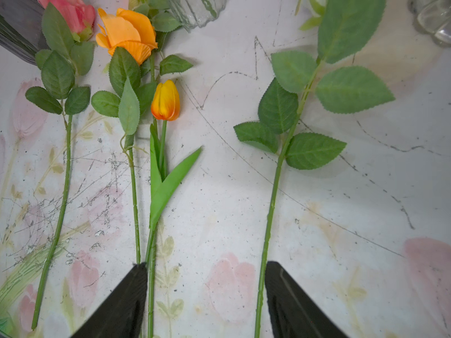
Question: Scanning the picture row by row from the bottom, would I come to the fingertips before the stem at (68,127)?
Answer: Yes

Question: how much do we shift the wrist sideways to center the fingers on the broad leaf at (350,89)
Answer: 11.4 centimetres to the right

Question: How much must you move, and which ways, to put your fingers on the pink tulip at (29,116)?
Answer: 33.2 centimetres to the left, 0.5 centimetres up, 29.1 centimetres forward

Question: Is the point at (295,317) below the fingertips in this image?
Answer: Yes

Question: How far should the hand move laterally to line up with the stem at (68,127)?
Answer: 21.8 centimetres to the left

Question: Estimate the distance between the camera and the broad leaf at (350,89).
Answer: 14.9 centimetres

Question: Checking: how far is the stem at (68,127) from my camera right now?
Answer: 30.1 centimetres

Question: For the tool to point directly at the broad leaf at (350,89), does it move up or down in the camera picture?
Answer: Up

